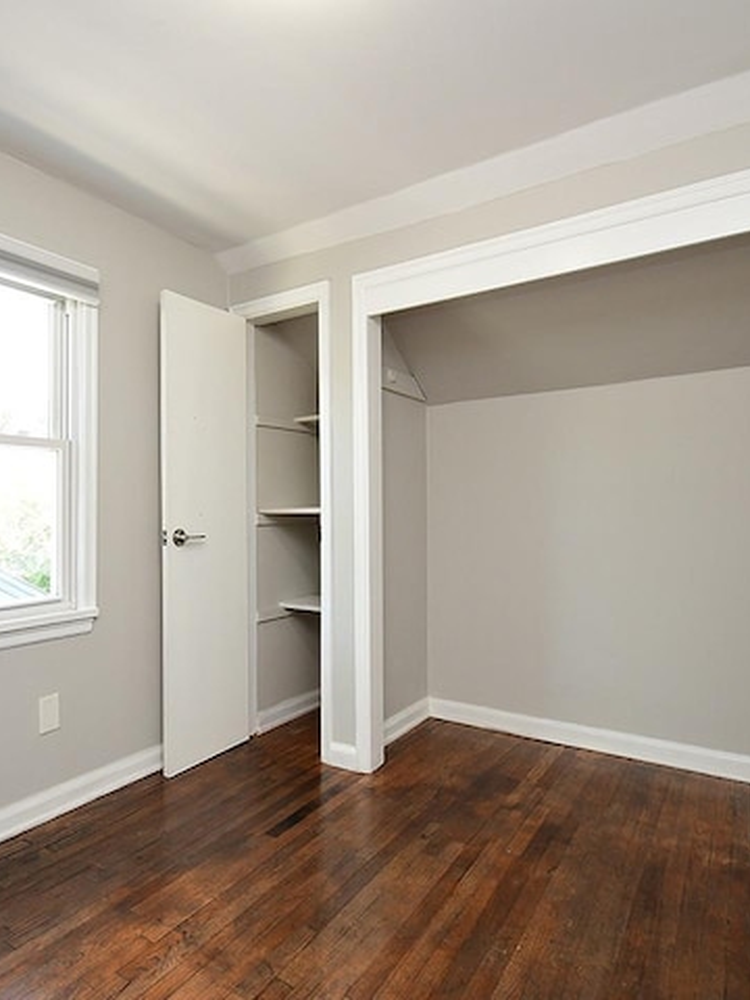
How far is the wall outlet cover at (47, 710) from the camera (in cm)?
231.1
